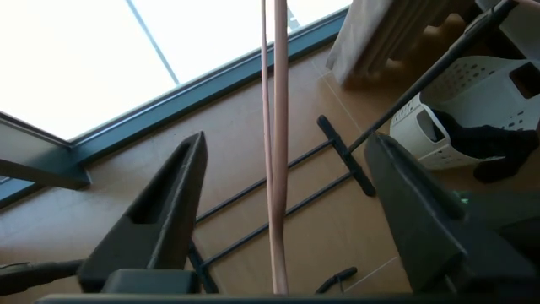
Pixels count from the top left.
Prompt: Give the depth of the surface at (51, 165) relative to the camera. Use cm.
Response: 94.7

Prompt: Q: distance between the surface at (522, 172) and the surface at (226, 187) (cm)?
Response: 125.9

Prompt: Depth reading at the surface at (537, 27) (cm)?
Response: 113.4

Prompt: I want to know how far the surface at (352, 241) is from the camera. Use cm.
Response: 107.6

